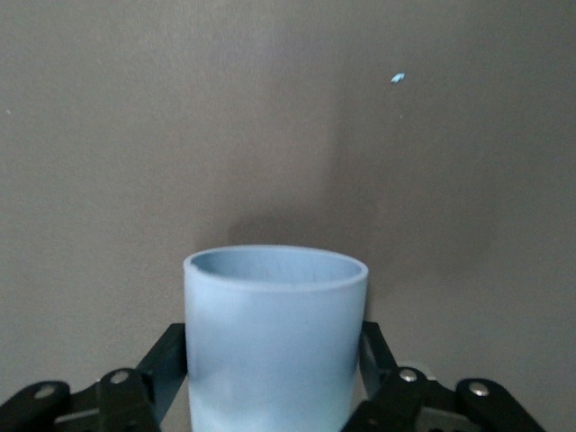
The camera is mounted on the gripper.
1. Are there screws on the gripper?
Yes, there are.
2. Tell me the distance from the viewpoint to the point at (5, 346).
182 millimetres
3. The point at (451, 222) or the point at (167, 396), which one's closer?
the point at (167, 396)
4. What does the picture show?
A robot gripper's two black fingers hold a pale blue cup in front of a plain grey-brown surface.
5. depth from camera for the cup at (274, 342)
113 millimetres
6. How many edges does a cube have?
A cube has twelve edges.
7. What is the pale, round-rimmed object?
It is a cup.
